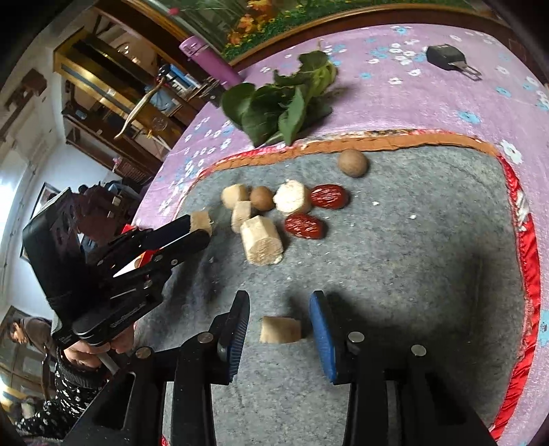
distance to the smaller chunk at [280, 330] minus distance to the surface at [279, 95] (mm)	-82
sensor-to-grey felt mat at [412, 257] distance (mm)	110
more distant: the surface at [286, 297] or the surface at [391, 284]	surface at [286, 297]
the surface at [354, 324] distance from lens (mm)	117
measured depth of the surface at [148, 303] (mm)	125
